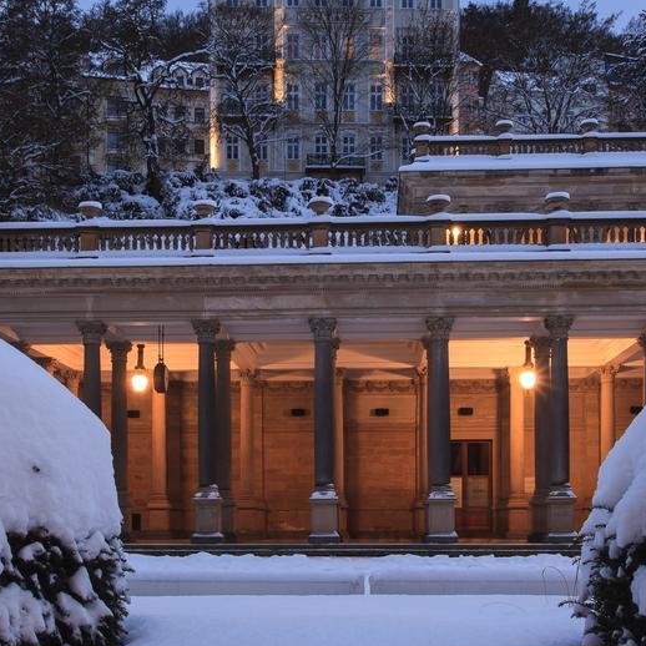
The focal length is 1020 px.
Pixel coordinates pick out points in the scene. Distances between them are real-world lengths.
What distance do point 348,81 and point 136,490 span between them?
38319 millimetres

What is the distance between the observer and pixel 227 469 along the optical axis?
24768 mm

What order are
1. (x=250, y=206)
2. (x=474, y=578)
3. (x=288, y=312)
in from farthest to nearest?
(x=250, y=206) → (x=288, y=312) → (x=474, y=578)

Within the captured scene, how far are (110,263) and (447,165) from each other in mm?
12690

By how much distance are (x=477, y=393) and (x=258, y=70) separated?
33792 millimetres

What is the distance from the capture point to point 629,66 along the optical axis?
55.8 m

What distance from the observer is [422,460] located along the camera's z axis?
30668mm

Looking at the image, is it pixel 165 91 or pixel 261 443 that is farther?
pixel 165 91

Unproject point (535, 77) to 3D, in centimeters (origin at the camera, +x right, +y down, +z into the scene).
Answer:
(1149, -1324, 5504)

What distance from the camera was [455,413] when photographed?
31118 mm

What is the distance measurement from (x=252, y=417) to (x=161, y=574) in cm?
1274

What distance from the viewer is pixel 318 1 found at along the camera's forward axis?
6353 centimetres

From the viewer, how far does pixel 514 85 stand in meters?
55.6

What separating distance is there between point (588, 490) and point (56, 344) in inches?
641

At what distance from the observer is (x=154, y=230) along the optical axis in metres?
24.3

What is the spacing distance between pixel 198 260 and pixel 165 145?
32.0m

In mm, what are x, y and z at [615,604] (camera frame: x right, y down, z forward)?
(1602, 1540, 5659)

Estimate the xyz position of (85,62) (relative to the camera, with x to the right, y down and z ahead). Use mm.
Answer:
(-12685, -13881, 54042)

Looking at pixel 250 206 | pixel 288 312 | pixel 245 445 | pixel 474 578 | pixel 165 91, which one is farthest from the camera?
pixel 165 91

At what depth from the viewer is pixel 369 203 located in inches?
2079

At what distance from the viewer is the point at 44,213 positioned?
42032 millimetres

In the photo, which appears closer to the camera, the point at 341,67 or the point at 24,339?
the point at 24,339

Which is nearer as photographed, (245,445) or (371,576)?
(371,576)
